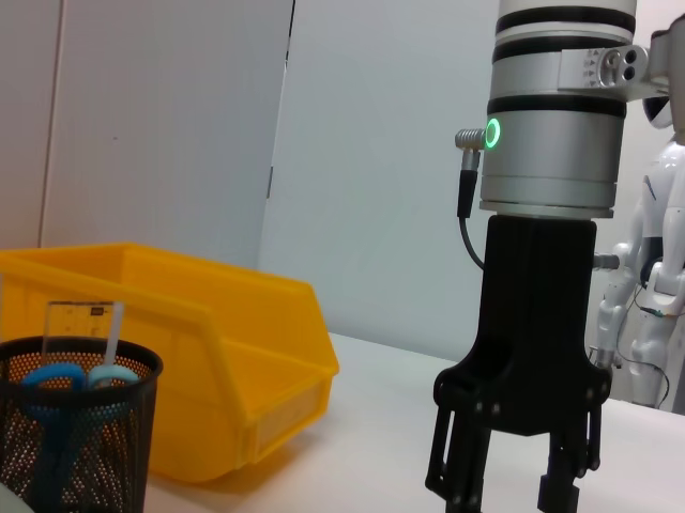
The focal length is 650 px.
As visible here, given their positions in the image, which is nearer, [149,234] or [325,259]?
[149,234]

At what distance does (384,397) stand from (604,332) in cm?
181.8

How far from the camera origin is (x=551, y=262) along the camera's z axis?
28.6 cm

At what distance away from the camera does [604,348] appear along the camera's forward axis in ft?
7.373

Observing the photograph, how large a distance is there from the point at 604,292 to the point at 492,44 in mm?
1727

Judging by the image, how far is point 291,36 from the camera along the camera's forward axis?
86.0 centimetres

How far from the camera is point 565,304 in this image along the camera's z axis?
11.43 inches

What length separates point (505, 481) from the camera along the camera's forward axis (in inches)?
19.44

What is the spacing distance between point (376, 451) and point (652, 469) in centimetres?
24.4

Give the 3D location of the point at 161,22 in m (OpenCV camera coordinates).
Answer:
(-0.163, -0.221, 0.613)

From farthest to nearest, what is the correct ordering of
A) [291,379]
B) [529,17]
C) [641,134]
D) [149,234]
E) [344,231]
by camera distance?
[641,134]
[344,231]
[149,234]
[291,379]
[529,17]

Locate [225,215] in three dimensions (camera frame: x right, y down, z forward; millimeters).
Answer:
(-135, -54, 799)

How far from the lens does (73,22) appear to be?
0.513 m

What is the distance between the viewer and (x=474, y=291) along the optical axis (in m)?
0.806

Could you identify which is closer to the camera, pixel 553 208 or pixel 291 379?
pixel 553 208

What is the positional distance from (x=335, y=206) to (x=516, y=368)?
1.936ft

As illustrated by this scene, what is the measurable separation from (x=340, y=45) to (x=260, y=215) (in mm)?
246

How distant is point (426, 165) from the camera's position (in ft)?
2.681

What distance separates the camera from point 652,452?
60.0 cm

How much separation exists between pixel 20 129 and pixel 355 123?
1.471ft

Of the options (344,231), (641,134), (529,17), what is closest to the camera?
(529,17)

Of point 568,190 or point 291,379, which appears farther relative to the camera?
point 291,379

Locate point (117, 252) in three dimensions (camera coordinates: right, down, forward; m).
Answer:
(-0.187, -0.006, 0.560)
